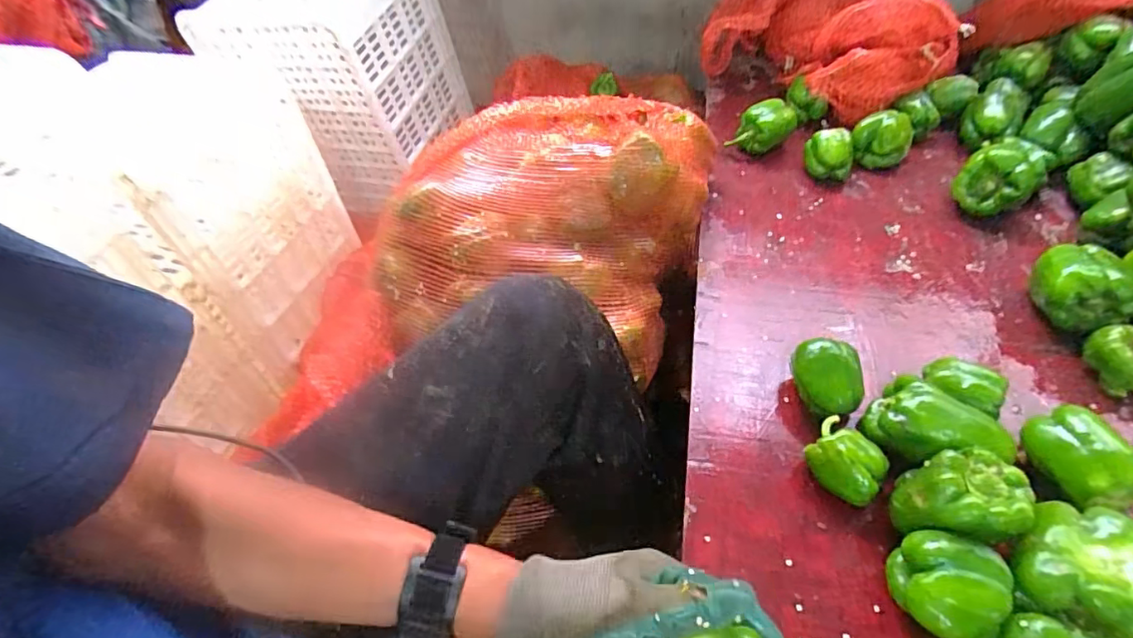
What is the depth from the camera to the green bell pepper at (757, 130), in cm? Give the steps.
Opposite edges: (788, 102), (739, 150)
Real size parallel to the image plane ≈ 10.2 cm
Size in pixels = √((788 − 739)² + (150 − 102)²) = 69 px
Focal length ≈ 550 px
Distance = focal length × real size ÷ size in pixels = 550 × 10.2 ÷ 69 = 81.3 cm
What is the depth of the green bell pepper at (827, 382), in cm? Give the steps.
Opposite edges: (825, 337), (825, 418)
Real size parallel to the image plane ≈ 7.8 cm
Size in pixels = 418 − 337 = 81 px
Distance = focal length × real size ÷ size in pixels = 550 × 7.8 ÷ 81 = 53.0 cm
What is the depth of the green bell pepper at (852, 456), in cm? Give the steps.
Opposite edges: (807, 444), (876, 496)
Real size parallel to the image plane ≈ 7.5 cm
Size in pixels = √((876 − 807)² + (496 − 444)²) = 86 px
Distance = focal length × real size ÷ size in pixels = 550 × 7.5 ÷ 86 = 48.0 cm
